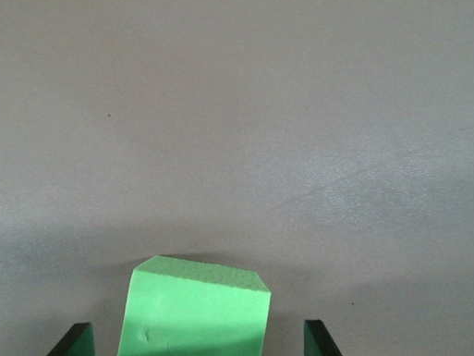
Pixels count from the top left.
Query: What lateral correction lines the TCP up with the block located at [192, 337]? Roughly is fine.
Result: 2 mm to the left.
